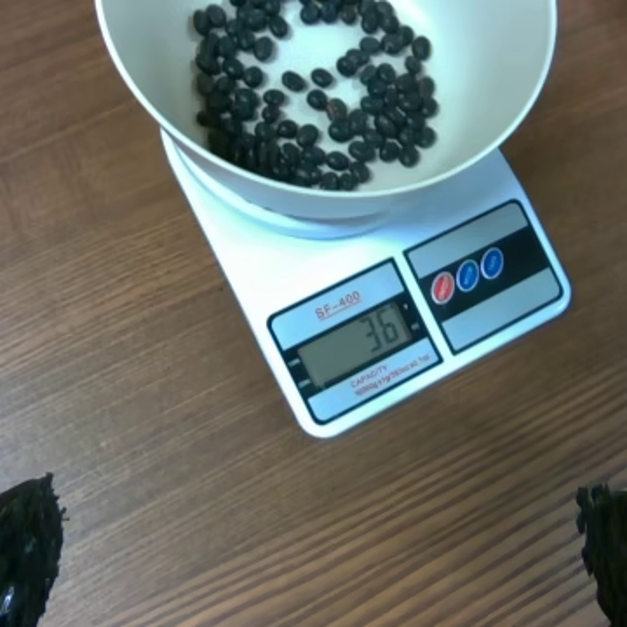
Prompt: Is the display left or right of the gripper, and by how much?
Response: 17 mm right or so.

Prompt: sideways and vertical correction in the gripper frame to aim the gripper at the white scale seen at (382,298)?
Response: The gripper should go 22 mm right and 38 mm down.

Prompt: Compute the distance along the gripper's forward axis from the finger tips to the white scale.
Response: Something like 172 mm.

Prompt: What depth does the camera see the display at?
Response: It's 264 mm away.

